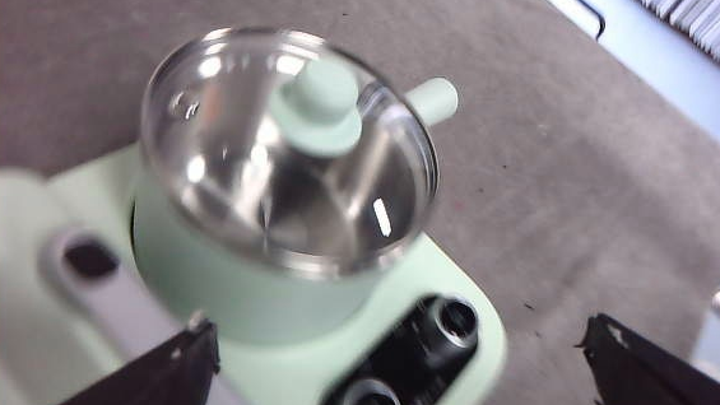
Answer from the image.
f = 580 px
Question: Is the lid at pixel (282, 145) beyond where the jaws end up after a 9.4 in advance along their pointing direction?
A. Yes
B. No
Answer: B

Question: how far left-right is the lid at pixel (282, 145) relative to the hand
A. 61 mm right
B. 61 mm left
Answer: B

